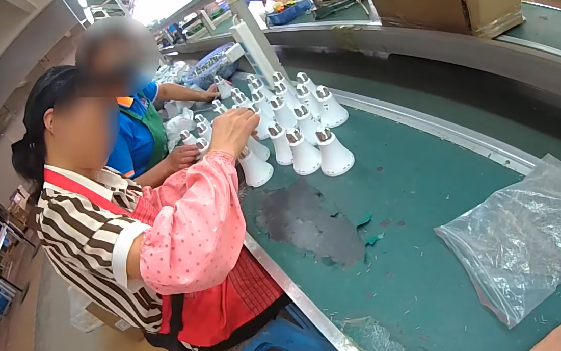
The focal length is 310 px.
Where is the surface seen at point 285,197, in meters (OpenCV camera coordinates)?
(0.010, 0.042, 0.595)

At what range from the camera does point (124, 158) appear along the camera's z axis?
918 millimetres

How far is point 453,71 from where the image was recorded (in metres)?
0.639

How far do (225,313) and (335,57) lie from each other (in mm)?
954

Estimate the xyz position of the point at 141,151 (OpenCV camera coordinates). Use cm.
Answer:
(-45.4, -9.2, 95.4)

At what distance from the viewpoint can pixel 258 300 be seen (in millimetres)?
661

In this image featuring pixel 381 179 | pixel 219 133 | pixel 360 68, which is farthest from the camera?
pixel 360 68

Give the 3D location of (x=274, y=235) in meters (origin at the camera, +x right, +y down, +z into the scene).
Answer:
(-0.011, 0.104, 0.537)

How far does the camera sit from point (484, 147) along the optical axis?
445 mm

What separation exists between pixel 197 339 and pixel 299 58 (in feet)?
3.662

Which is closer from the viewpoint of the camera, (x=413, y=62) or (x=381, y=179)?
(x=381, y=179)

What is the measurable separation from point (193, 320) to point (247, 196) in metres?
0.305

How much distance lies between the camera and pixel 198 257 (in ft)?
1.281

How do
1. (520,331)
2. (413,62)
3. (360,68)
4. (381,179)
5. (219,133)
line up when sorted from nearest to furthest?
(520,331) → (381,179) → (219,133) → (413,62) → (360,68)

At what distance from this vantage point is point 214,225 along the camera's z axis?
422mm

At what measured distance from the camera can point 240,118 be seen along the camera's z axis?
60.9 cm

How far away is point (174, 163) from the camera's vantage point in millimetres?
895

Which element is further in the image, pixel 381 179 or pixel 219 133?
pixel 219 133

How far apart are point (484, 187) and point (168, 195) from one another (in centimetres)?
69.2

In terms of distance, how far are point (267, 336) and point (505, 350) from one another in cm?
64.2

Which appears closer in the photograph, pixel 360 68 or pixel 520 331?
pixel 520 331

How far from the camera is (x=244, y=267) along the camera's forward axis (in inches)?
28.43

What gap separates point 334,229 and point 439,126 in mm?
281
